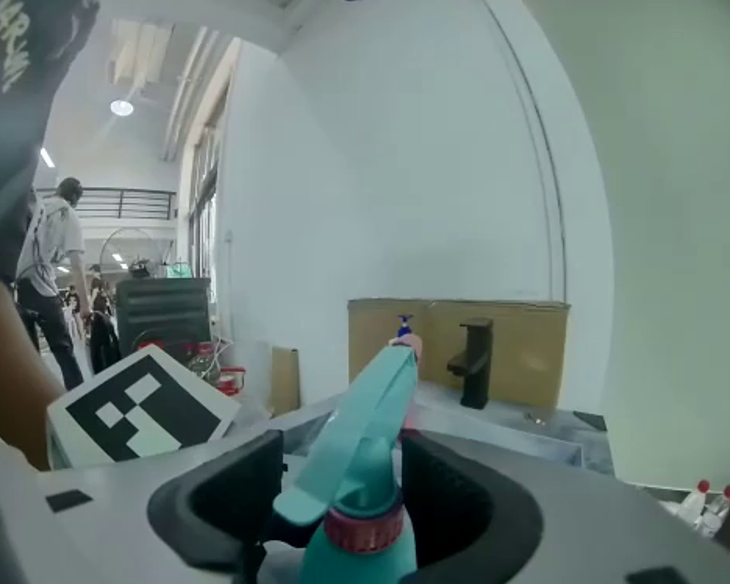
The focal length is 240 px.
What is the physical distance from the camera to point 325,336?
922 mm

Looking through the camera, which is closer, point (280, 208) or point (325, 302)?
point (325, 302)

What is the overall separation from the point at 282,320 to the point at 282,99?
1.32m

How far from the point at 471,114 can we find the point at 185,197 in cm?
573.3

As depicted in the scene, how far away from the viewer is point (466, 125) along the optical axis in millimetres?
530

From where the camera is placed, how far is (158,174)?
4.00 metres

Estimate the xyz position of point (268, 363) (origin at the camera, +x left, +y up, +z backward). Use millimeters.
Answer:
(529, -387, -1176)

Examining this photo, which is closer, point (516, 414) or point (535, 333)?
point (516, 414)

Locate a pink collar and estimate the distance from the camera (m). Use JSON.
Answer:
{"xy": [361, 530], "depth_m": 0.068}

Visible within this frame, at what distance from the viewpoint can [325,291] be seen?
0.92 metres

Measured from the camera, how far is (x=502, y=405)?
1.361ft

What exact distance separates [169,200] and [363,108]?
5912 millimetres

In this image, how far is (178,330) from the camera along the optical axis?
40.43 inches

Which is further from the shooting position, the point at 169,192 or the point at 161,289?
the point at 169,192

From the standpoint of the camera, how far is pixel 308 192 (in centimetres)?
97.9

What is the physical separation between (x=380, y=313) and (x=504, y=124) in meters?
0.60

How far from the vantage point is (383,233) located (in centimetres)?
72.0

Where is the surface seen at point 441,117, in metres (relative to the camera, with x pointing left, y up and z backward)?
(-0.220, 0.488, -0.574)
